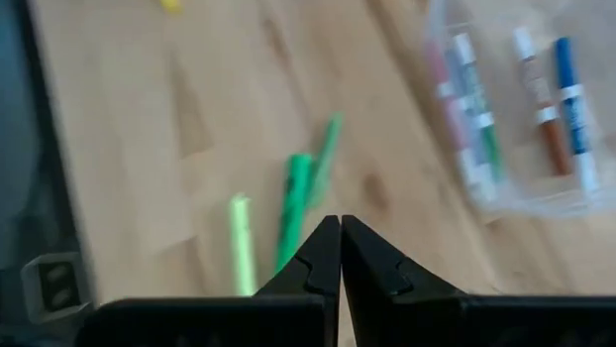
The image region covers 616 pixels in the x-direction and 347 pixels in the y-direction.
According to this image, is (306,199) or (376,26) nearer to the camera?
(306,199)

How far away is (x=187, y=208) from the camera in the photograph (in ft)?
0.910

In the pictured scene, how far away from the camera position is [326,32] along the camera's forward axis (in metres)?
0.306

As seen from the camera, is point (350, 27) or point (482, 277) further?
point (350, 27)

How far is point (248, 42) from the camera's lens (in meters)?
0.308

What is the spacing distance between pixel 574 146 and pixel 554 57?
8.7cm

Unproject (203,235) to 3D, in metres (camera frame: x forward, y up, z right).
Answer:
(0.272, -0.052, -0.088)

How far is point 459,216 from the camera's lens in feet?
0.864

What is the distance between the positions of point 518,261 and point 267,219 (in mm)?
206

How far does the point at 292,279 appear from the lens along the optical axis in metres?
0.064

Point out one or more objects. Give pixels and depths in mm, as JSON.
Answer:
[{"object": "green pen", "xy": [297, 208], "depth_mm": 258}]

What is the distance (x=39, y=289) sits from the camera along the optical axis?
0.734 ft

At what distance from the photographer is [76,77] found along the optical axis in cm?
31.0

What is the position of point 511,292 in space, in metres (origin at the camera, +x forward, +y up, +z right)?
(0.249, -0.094, 0.161)

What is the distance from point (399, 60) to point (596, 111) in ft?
0.580

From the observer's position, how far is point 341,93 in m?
0.292

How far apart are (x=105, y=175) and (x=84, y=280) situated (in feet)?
0.290

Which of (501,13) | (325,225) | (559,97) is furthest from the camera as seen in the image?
(501,13)
